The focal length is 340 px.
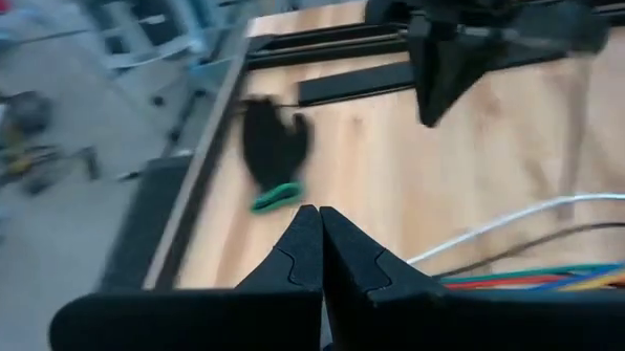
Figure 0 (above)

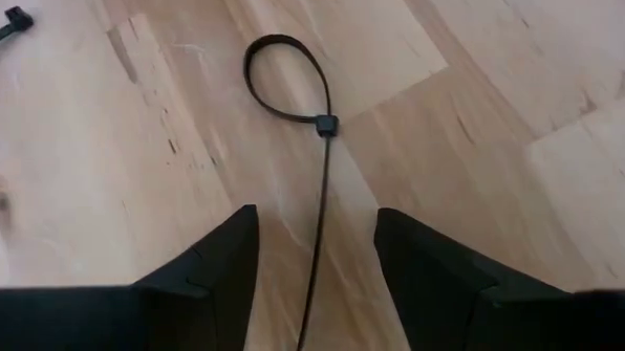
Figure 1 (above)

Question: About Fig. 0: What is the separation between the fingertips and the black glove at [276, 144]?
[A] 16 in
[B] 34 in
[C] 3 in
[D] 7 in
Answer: [A] 16 in

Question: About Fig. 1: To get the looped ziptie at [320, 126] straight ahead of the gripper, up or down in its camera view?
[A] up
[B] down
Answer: [A] up

